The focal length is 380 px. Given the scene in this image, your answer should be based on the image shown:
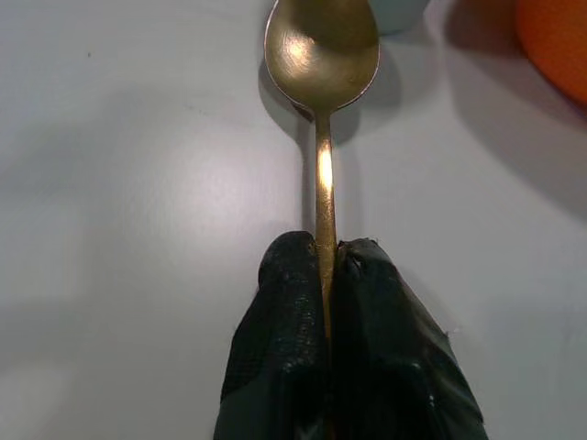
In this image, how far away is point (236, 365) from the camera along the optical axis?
6.2cm

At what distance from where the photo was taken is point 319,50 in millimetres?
117

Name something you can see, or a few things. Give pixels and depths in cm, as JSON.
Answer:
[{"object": "slim gold metal spoon", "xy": [322, 54], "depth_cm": 11.7}]

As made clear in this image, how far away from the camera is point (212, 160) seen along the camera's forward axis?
0.389 feet

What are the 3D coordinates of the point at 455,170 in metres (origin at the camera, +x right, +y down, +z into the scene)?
(0.058, -0.018, 0.135)

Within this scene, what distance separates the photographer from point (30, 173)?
0.363ft

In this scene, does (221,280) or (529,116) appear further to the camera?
(529,116)

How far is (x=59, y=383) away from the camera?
94 millimetres

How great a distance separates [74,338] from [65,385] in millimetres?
11

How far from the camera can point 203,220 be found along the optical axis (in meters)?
0.11

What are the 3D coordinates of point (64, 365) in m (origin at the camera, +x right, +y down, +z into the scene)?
(-0.060, 0.037, 0.096)

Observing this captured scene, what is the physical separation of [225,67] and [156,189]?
0.05m

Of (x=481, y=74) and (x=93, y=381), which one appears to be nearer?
(x=93, y=381)

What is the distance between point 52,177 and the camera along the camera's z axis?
0.365 ft

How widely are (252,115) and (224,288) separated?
5.9cm

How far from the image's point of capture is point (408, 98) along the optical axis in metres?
0.14

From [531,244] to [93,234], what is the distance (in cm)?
14.2

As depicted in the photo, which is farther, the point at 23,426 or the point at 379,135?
the point at 379,135
